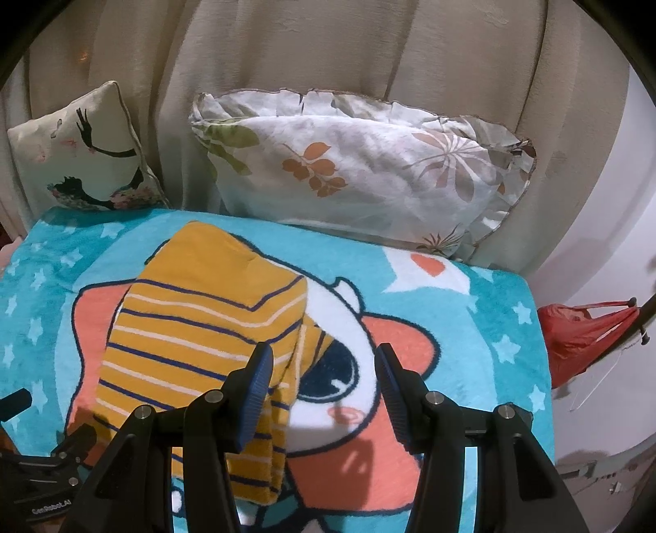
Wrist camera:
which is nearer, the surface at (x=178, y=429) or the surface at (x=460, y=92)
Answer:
The surface at (x=178, y=429), I think.
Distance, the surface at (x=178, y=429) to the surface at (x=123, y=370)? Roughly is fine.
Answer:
I get 0.18m.
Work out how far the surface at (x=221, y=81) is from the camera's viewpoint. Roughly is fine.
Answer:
Maybe 0.23m.
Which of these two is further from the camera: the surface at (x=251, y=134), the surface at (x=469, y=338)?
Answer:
The surface at (x=469, y=338), by depth.
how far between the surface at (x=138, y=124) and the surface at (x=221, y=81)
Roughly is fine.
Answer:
~0.16m
